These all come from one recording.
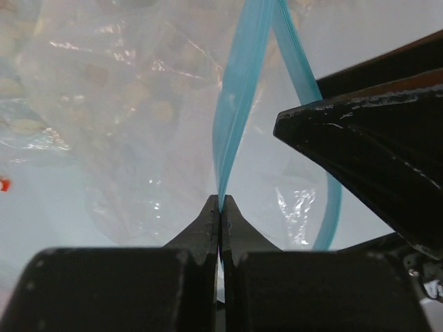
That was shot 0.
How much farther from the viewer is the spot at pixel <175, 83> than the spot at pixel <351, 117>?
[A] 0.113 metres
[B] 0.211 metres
B
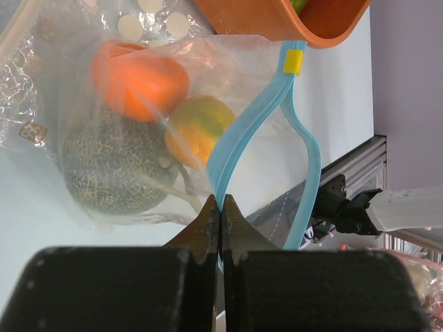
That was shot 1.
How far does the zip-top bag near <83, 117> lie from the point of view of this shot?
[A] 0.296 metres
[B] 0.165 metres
A
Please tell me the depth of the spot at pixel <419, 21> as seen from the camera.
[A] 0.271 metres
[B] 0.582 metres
B
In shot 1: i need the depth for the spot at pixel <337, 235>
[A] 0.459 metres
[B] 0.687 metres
B
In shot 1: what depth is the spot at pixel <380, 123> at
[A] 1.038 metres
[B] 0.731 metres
B
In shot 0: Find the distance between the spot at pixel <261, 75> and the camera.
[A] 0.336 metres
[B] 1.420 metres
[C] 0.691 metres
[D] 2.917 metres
A
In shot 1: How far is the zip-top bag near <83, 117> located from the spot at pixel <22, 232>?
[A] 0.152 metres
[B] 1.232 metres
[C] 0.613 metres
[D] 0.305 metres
A
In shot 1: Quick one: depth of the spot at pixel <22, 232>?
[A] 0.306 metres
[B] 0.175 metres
A
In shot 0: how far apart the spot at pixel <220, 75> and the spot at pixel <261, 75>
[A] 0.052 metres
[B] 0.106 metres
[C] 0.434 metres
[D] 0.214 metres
A
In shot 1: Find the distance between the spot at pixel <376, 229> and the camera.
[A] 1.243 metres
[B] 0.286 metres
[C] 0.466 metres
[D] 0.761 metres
C
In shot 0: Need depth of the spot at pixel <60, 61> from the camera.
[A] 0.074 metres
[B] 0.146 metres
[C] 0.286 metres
C
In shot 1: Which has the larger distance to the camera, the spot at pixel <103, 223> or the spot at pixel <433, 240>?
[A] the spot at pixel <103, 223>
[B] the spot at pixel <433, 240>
B
